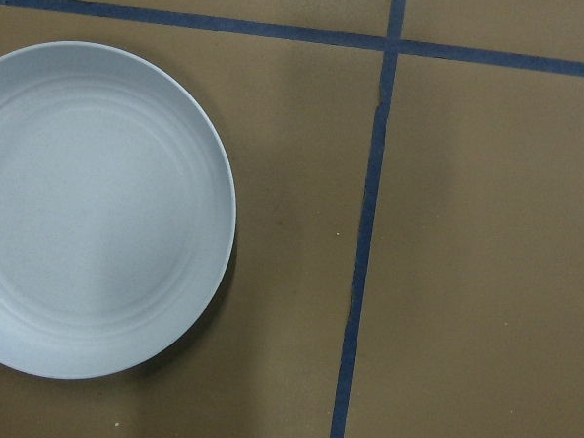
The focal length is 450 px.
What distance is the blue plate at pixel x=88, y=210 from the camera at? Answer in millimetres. 322 mm or so.
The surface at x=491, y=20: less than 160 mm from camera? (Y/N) N.
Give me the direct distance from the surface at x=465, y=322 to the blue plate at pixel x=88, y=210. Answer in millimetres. ~284 mm
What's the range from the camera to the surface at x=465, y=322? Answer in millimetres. Looks like 332 mm.
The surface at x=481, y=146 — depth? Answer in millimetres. Somewhere near 330 mm.
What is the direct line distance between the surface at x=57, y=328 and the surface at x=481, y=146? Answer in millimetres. Estimated: 329 mm.
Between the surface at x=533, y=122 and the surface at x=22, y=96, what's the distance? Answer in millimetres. Just about 360 mm.
